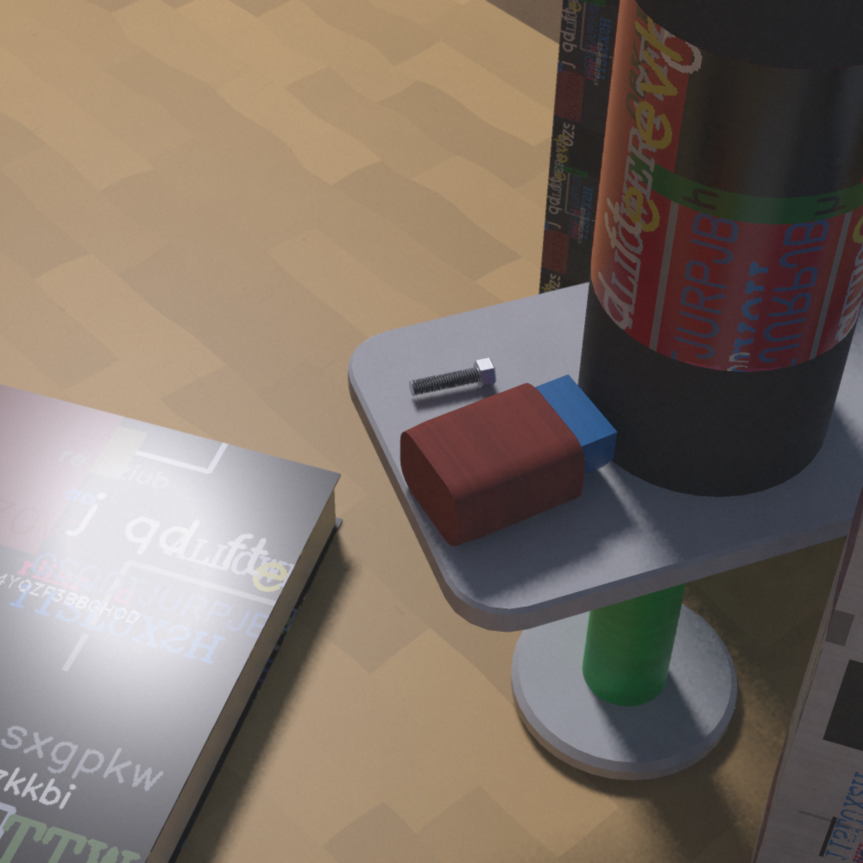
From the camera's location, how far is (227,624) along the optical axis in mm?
472

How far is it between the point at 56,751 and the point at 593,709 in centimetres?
14.8

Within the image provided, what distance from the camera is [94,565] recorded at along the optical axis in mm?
486

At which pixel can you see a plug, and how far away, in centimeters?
(505, 457), 36.0 centimeters

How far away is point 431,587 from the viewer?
1.675 feet

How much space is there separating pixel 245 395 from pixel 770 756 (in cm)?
21.3

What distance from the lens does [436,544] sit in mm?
368

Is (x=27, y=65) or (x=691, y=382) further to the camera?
(x=27, y=65)

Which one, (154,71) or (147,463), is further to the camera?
(154,71)

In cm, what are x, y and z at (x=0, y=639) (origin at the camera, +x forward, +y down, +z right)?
(46.7, 5.8, -12.1)

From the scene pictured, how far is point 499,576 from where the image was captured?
362 millimetres

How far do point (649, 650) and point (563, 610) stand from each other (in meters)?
0.100

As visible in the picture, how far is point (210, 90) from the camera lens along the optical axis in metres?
0.687

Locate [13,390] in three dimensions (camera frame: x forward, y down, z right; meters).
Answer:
(0.534, -0.013, -0.134)

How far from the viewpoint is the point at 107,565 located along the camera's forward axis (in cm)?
48.6

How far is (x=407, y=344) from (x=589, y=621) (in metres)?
0.102

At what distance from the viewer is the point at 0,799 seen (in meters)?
0.432

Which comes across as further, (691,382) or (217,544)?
(217,544)
